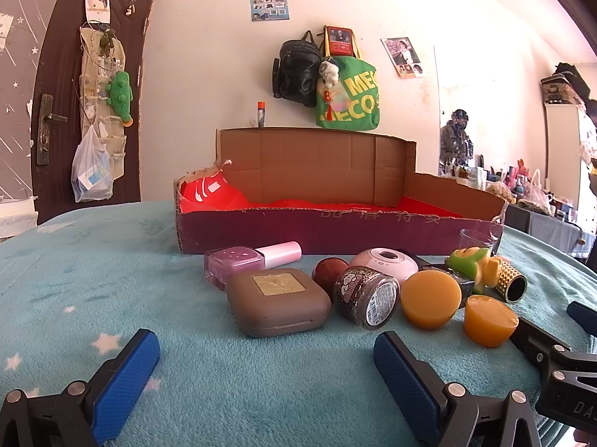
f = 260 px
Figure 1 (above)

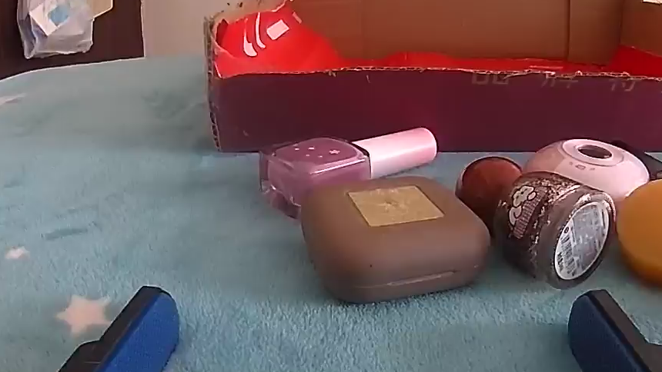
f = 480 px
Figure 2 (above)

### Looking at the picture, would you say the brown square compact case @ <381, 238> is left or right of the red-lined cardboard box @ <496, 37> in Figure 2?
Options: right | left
left

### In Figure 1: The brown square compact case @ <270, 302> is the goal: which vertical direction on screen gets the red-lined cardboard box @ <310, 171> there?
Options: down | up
down

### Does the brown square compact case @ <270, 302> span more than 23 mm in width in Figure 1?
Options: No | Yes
Yes

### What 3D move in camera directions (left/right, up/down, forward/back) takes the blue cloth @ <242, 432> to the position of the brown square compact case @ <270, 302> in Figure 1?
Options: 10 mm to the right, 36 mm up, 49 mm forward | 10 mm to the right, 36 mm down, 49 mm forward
10 mm to the right, 36 mm up, 49 mm forward

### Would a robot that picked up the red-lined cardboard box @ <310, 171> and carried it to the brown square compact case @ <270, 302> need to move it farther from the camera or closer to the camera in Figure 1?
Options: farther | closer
closer

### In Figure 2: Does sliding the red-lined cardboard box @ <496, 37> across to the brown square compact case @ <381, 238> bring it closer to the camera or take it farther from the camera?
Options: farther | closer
closer

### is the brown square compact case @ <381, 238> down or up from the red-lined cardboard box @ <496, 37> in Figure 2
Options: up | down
down

